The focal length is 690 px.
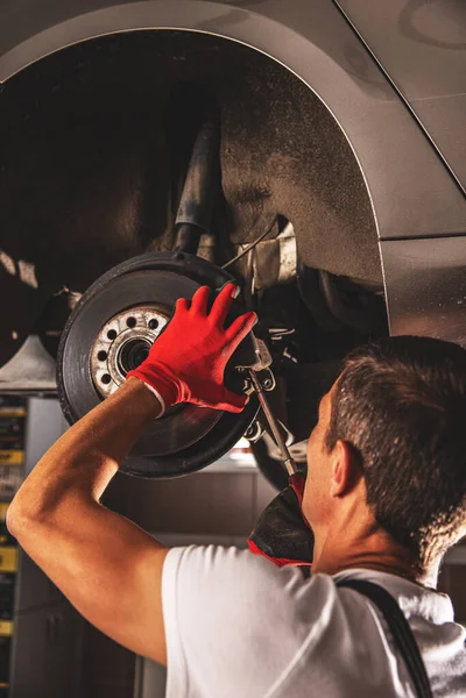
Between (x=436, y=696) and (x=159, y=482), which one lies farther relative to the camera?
(x=159, y=482)

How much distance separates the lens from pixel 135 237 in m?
1.44

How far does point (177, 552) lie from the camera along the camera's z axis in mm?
668

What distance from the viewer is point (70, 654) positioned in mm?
4184

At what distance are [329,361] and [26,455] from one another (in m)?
2.54

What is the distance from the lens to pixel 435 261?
895mm

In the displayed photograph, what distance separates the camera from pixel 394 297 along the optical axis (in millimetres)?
913

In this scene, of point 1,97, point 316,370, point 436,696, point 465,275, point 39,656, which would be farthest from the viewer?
point 39,656

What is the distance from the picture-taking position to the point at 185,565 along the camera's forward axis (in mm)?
652

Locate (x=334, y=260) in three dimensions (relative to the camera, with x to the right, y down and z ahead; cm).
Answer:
(17, -14, 112)

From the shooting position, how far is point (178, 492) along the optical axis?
4.56 metres

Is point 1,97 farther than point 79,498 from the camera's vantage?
Yes

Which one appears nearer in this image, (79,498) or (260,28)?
(79,498)

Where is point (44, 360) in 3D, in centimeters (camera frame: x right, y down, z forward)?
(-45, 3, 167)

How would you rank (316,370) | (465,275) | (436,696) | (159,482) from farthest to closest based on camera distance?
1. (159,482)
2. (316,370)
3. (465,275)
4. (436,696)

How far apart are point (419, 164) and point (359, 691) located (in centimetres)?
63

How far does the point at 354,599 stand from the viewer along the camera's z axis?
0.64 meters

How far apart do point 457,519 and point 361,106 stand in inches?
21.3

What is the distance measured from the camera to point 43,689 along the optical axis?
3.79m

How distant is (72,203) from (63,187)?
1.5 inches

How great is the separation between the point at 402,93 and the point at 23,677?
11.9 ft

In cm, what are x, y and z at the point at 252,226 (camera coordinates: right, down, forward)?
(4, -24, 134)

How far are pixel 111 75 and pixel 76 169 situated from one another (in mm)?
231
